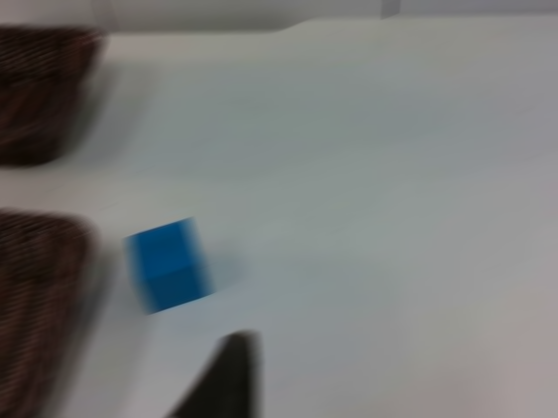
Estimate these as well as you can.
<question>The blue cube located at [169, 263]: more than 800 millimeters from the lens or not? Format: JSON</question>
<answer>{"value": false}</answer>
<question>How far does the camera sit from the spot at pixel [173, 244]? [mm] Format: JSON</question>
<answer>{"value_mm": 431}</answer>
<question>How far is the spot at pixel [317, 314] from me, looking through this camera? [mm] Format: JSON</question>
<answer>{"value_mm": 433}</answer>
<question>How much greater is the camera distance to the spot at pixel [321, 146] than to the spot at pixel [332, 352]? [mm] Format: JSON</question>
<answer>{"value_mm": 153}</answer>
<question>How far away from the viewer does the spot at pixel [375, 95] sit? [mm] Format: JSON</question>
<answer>{"value_mm": 614}</answer>
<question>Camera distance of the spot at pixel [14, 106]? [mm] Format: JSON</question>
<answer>{"value_mm": 620}</answer>
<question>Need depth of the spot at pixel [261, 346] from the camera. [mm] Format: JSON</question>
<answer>{"value_mm": 418}</answer>
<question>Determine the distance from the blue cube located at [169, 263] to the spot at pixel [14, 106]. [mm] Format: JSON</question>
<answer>{"value_mm": 342}</answer>
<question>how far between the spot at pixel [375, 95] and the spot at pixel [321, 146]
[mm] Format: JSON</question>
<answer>{"value_mm": 106}</answer>
